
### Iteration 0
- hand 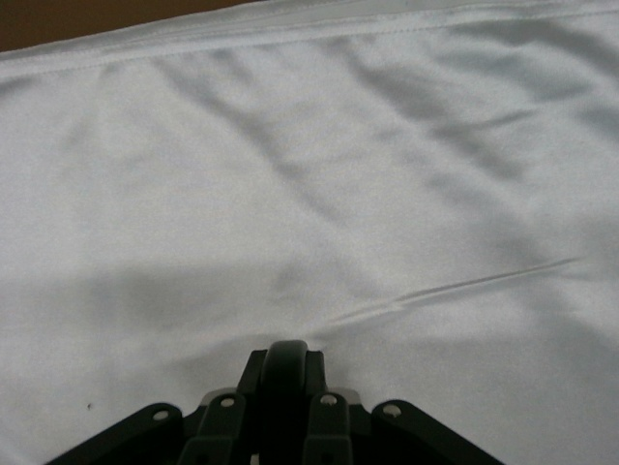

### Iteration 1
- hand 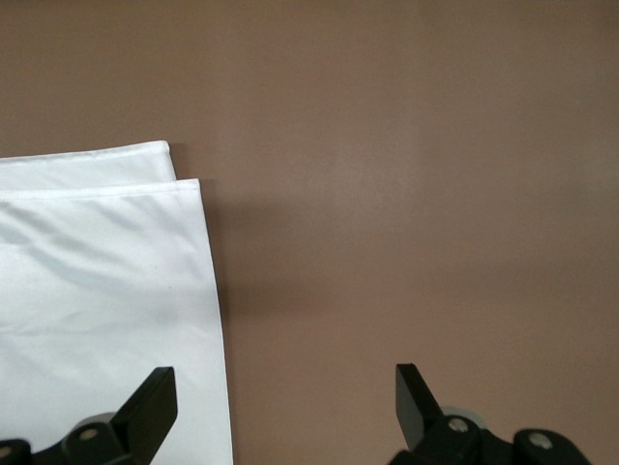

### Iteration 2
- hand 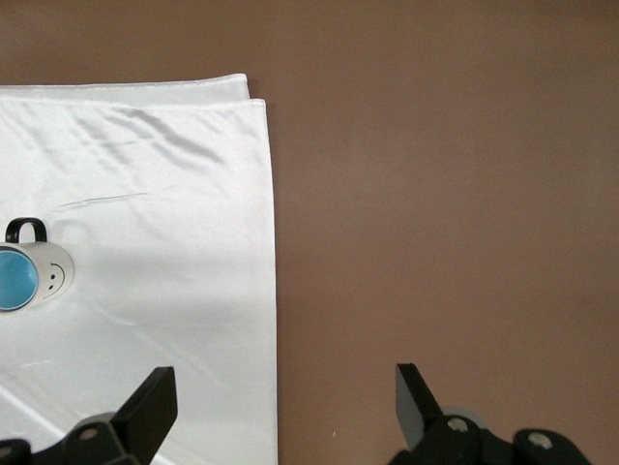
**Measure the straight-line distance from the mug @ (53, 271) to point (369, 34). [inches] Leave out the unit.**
22.6

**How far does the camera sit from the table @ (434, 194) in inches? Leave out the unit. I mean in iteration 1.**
15.4

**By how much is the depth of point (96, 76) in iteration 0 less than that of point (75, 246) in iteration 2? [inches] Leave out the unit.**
13.8

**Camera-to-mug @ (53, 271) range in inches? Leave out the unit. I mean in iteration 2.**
20.3

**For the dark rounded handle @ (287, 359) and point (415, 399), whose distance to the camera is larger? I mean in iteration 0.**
point (415, 399)

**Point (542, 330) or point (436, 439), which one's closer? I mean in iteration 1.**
point (436, 439)

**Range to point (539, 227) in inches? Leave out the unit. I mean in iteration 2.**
23.6

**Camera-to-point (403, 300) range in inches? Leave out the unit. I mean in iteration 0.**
7.7

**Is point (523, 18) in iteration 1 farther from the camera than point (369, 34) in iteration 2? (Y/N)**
N

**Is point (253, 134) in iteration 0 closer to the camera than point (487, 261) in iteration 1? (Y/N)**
Y

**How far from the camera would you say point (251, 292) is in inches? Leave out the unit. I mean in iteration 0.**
7.9

